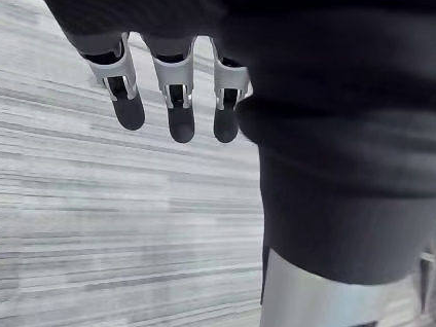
Is the dark ribbed cover located at (357,80) less than 30 millimetres away from where the picture was taken? Write 1 for yes and 0 for no.
0

Which lies at a shorter distance from the camera: point (291,169) or point (55,53)? Answer in a sentence.
Between point (291,169) and point (55,53), the one more in the foreground is point (291,169).

So how far is the dark ribbed cover located at (357,80) from point (55,53)? Answer in a sentence.
From the dark ribbed cover located at (357,80) to point (55,53) it is 664 millimetres.

Tell me the distance between the camera and point (89,82). Tell me briefly.
The scene depth at point (89,82) is 624 millimetres.

Along the viewing direction, how far away is point (203,139)? Tell me briefly.
The z-distance from the camera to point (203,139) is 754 millimetres.

What's the depth of point (325,300) in this frame? Tell me briefly.
In camera coordinates, point (325,300) has a depth of 68 millimetres.

For my depth test, please say which of point (271,160) and point (97,110) is the farther object. Answer in a sentence.
Of point (271,160) and point (97,110), the one with the larger depth is point (97,110).

